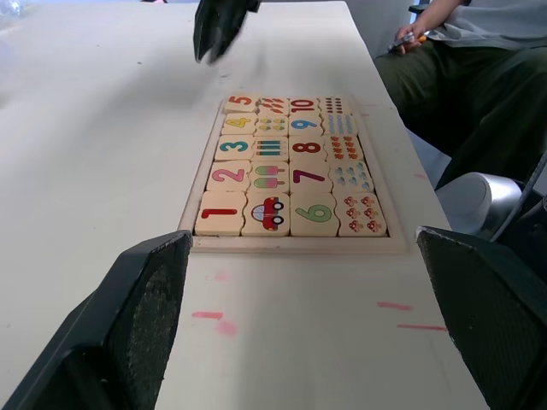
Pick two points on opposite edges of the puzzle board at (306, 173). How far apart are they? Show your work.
Actual span ≈ 13.2 cm
Endpoints: (196, 173), (381, 174)
Span in the image = sqrt((381 - 196)^2 + (174 - 173)^2) = 185 px
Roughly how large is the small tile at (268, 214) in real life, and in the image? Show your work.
Actual span ≈ 2.8 cm
Endpoints: (244, 214), (290, 214)
Span in the image = 290 - 244 = 46 px
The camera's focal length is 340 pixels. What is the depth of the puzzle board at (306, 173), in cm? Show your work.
Distance from the camera = focal length * actual span / span in the image = 340 * 13.2 / 185 = 24.3 cm
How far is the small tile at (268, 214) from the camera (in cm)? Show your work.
Distance from the camera = focal length * actual span / span in the image = 340 * 2.8 / 46 = 20.7 cm
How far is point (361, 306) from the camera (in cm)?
16.4
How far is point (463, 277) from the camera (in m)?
0.08
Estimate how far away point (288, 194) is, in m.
0.22
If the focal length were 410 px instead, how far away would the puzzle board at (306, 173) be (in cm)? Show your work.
Distance from the camera = focal length * actual span / span in the image = 410 * 13.2 / 185 = 29.3 cm
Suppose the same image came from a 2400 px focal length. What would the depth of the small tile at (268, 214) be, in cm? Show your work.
Distance from the camera = focal length * actual span / span in the image = 2400 * 2.8 / 46 = 146.1 cm
